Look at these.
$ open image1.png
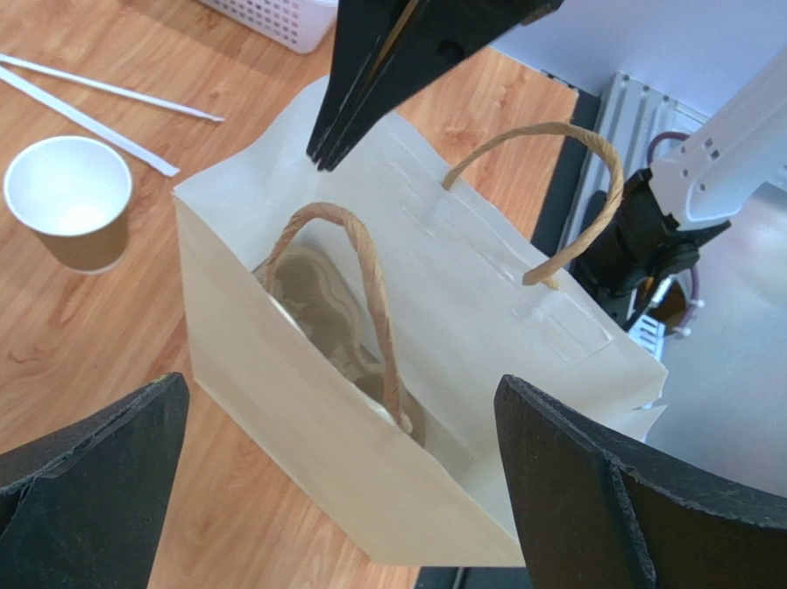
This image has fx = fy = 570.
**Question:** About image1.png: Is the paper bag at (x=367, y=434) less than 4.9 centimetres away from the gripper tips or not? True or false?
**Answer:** False.

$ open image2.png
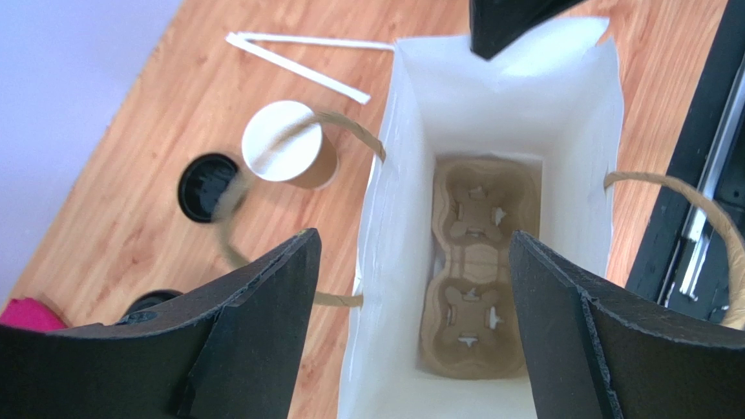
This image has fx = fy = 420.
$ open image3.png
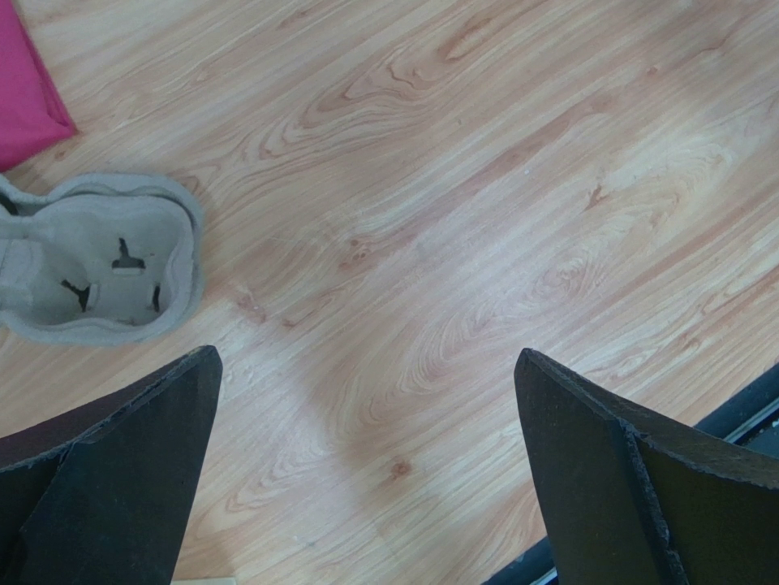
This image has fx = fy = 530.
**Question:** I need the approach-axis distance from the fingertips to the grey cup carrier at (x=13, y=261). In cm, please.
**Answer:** 12.8

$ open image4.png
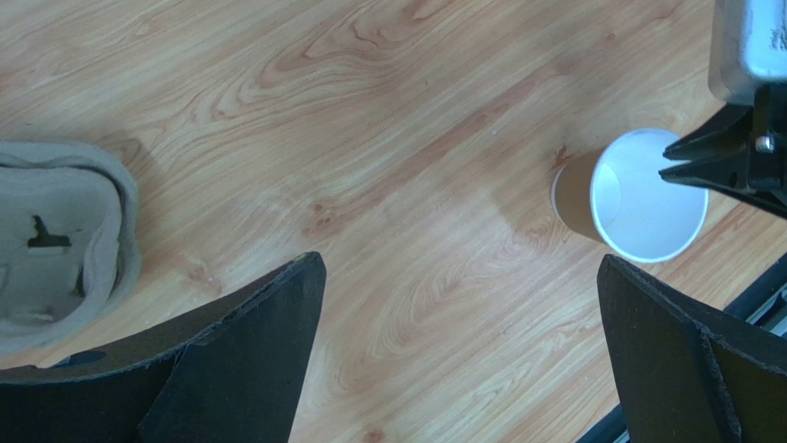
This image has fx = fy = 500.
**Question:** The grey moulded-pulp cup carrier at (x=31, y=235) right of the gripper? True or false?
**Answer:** False.

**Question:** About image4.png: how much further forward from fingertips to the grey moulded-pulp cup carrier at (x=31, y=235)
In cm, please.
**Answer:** 8.9

